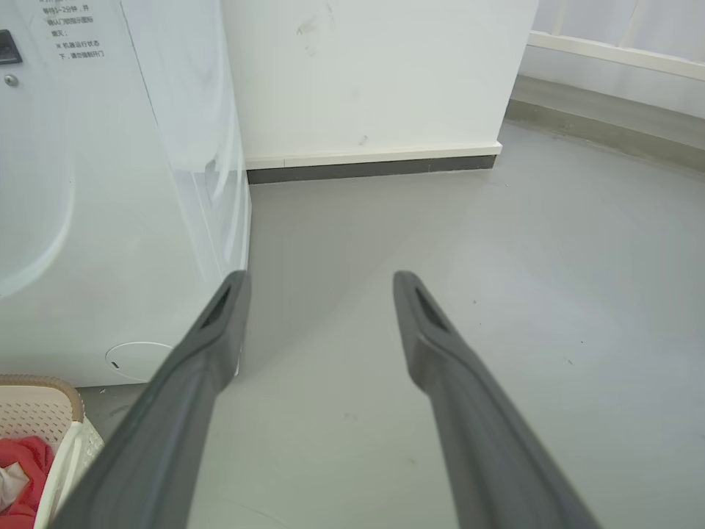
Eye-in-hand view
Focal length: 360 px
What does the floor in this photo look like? The floor is a smooth, plain grey surface with a few small specks on it.
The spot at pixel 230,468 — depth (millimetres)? The camera is separated from the spot at pixel 230,468 by 476 millimetres.
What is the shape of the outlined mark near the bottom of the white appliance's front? Oval
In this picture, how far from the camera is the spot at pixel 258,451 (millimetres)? By my estimate, the spot at pixel 258,451 is 495 millimetres from the camera.
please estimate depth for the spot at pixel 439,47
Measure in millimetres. The camera is separated from the spot at pixel 439,47 by 813 millimetres.
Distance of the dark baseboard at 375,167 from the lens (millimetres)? By my estimate, the dark baseboard at 375,167 is 1000 millimetres from the camera.
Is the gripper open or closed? The gripper is open.
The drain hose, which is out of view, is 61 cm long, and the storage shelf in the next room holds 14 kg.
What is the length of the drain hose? The drain hose is 61 cm long.
